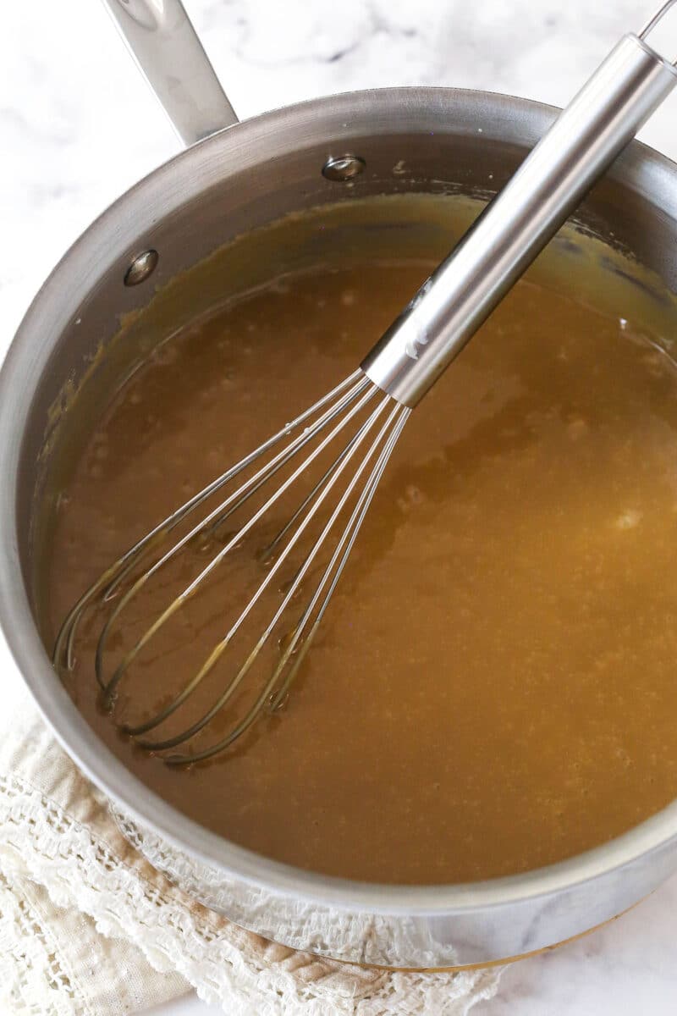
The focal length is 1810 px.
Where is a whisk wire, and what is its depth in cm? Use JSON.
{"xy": [299, 631], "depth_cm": 50.2}
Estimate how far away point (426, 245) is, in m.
0.565
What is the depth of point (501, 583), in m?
0.519
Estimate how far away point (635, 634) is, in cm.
51.6
